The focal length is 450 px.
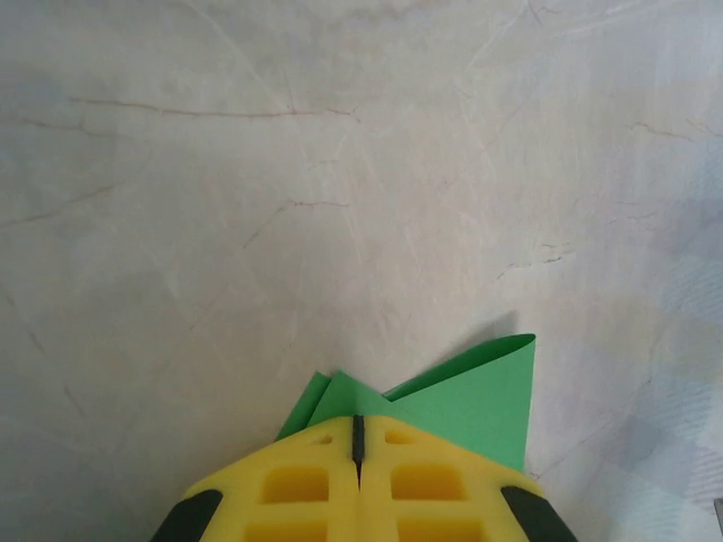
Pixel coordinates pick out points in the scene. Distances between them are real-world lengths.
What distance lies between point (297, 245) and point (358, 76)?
32 millimetres

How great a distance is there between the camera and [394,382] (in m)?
0.100

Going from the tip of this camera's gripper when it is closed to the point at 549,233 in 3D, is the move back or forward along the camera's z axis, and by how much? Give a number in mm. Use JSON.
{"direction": "forward", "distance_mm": 35}

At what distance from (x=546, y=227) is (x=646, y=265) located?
0.274 feet

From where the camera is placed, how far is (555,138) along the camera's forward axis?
0.393ft

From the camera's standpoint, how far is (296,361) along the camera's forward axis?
0.269ft

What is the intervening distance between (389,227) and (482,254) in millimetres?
33

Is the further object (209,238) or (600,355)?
(600,355)

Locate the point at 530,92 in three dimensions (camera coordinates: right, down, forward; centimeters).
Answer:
(4.3, -4.5, 10.9)

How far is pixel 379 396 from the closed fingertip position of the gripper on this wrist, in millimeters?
10

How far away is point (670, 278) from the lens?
0.200 metres

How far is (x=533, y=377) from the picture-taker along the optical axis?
0.456 ft

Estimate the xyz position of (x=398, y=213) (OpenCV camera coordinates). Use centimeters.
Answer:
(0.9, -1.2, 9.0)

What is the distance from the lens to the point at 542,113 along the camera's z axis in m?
0.114

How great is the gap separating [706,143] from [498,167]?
15.1 centimetres

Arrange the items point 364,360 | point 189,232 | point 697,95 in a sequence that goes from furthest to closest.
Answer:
point 697,95 → point 364,360 → point 189,232

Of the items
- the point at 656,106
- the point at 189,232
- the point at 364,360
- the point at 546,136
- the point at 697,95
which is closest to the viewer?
the point at 189,232

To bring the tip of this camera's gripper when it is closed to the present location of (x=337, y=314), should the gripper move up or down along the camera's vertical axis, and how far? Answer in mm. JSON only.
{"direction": "up", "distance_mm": 27}

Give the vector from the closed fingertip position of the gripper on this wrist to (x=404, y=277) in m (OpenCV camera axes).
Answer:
(0.010, -0.034, 0.002)

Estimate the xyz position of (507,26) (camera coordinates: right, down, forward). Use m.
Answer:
(0.035, -0.056, 0.099)

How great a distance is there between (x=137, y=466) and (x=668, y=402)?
0.267 metres

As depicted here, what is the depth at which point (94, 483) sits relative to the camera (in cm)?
6.4

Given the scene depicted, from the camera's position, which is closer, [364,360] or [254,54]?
[254,54]

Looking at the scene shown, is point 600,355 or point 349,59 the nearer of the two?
point 349,59

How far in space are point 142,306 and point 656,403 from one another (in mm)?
253

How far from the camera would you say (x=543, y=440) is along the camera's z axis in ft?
0.501

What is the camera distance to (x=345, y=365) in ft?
0.294
